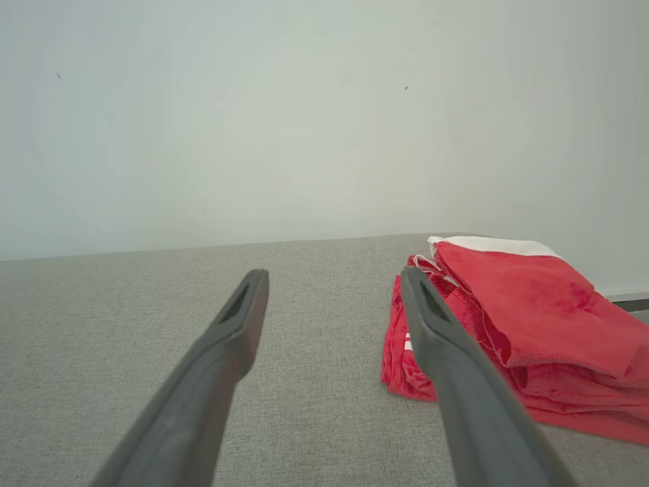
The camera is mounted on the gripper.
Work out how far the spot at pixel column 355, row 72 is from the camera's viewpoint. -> Roughly 54.4 cm from the viewpoint.
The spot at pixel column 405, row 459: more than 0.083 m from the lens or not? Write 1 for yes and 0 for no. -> 1
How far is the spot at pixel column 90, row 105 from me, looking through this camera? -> Roughly 55.5 cm from the viewpoint.
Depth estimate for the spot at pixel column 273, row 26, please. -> 51.3 cm, roughly.
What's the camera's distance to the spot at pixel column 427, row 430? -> The spot at pixel column 427, row 430 sits about 22.2 cm away.
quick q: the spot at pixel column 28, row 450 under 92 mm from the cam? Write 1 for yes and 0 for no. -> 0
